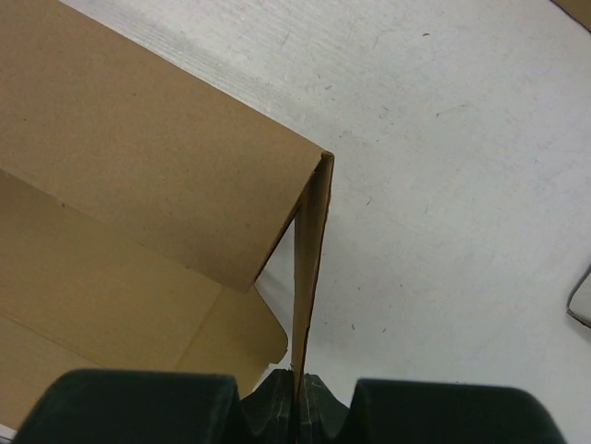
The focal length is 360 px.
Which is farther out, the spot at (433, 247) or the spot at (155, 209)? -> My answer is the spot at (433, 247).
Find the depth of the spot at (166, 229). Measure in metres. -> Its depth is about 0.107 meters.
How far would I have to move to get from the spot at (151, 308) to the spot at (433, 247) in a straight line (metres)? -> 0.172 meters
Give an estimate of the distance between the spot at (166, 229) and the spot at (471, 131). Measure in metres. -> It's about 0.194 meters.
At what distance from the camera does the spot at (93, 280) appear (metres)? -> Its depth is about 0.197 meters.
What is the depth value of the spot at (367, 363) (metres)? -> Close to 0.230 meters.
